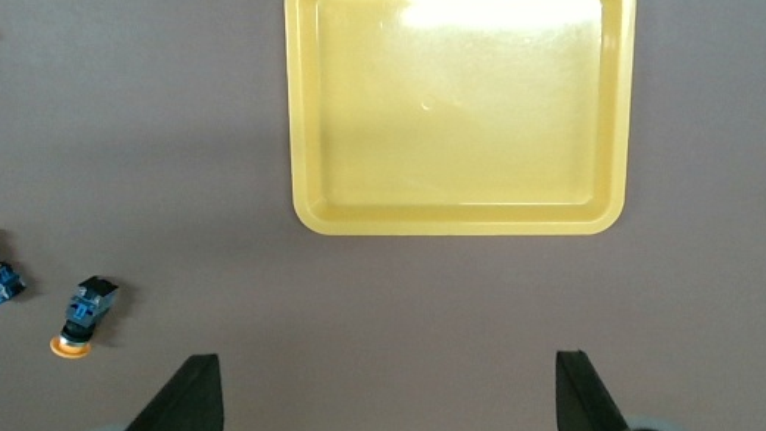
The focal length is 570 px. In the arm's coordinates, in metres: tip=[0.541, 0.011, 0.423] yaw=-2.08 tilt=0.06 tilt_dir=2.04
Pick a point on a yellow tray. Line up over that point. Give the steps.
Yellow tray: pixel (460, 90)
Spot straight below the gripper: (427, 143)
Offset right in the image ~ 0.034 m
Offset up in the image ~ 0.053 m
Image right, in the arm's axes = (cos(yaw), sin(yaw)) = (cos(-2.08), sin(-2.08)) = (-0.487, -0.873)
Image up, in the arm's axes = (-sin(yaw), cos(yaw)) = (0.873, -0.487)
Move = offset right * image right + offset up * image up = 0.034 * (-0.487, -0.873) + 0.053 * (0.873, -0.487) = (0.030, -0.055) m
Goal = tip + move = (0.541, 0.011) + (0.030, -0.055) = (0.571, -0.044) m
Distance to move = sqrt(0.030**2 + (-0.055)**2) = 0.063 m
Lined up before moving (within 0.02 m)? 0.063 >= 0.02, so no
